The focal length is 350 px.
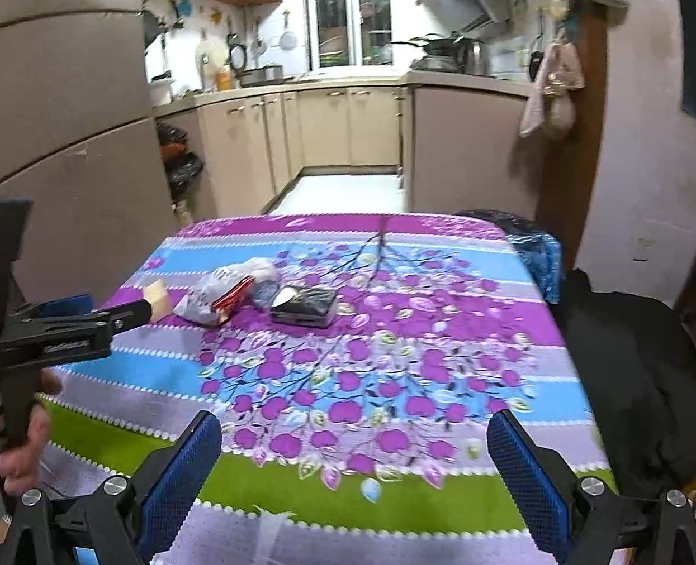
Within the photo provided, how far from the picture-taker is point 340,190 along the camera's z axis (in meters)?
2.419

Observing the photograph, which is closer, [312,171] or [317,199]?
[317,199]

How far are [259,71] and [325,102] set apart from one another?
58.9 centimetres

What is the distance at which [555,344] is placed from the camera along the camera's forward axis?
0.991 feet

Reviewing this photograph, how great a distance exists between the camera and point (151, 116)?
800mm

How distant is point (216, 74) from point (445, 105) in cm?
181.0

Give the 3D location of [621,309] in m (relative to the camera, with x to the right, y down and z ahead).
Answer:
(0.944, 0.067, 0.909)

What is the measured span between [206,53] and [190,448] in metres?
2.590

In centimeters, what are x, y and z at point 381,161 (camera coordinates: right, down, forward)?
(27.0, -100.0, 270.1)

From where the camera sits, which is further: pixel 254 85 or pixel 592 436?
pixel 254 85

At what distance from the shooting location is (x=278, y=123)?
208.8 cm

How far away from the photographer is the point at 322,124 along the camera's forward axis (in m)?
2.584

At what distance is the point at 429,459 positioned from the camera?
0.710ft

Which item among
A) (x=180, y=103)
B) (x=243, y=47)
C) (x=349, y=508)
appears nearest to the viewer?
(x=349, y=508)

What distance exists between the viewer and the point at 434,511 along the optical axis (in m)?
0.182

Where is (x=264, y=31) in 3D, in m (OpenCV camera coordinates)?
(-0.742, -2.266, 2.397)

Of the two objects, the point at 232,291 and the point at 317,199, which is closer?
the point at 232,291

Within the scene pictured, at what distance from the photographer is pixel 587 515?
0.164 feet

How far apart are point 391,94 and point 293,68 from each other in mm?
961

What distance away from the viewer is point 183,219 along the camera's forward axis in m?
1.286

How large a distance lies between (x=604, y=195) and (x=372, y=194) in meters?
1.619

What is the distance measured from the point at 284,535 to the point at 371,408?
0.397ft

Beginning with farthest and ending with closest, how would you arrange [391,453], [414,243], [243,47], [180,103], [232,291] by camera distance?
[243,47] → [180,103] → [414,243] → [232,291] → [391,453]
